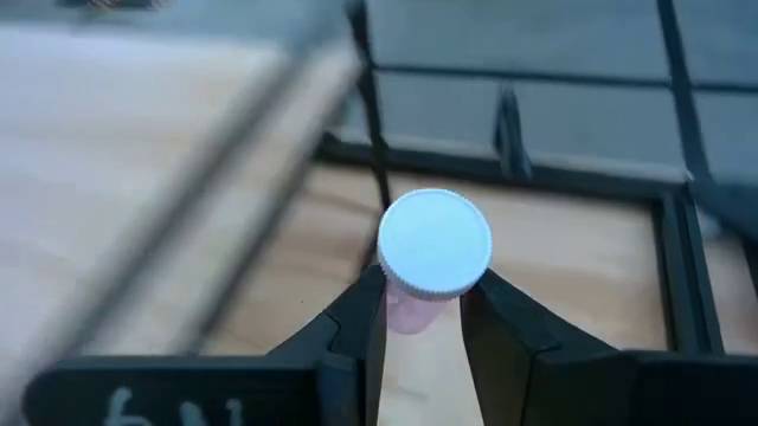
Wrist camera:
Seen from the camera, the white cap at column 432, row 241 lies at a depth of 9 cm.
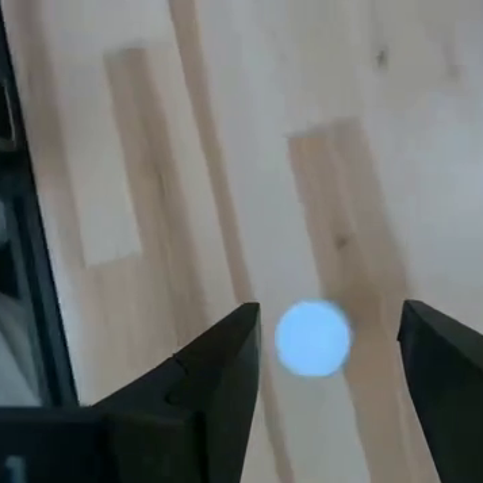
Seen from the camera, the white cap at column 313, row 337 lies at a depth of 16 cm.
